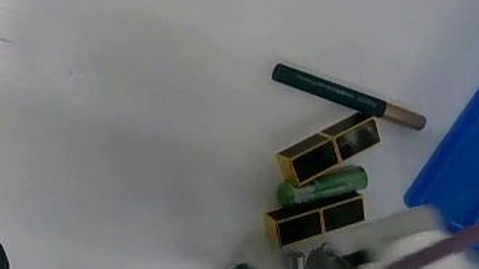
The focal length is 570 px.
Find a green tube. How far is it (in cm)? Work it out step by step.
Pixel: (347, 181)
Endpoints: (278, 197), (365, 175)
Apparent size = √((365 − 278)² + (197 − 175)²) = 90 px
Real size ≈ 6.9 cm
Depth = focal length × real size ÷ apparent size = 570 × 6.9 ÷ 90 = 43.7 cm
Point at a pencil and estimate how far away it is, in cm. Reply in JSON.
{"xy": [289, 76], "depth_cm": 40.5}
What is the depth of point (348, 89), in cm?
41.8
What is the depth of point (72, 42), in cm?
36.9
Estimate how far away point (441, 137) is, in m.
0.46
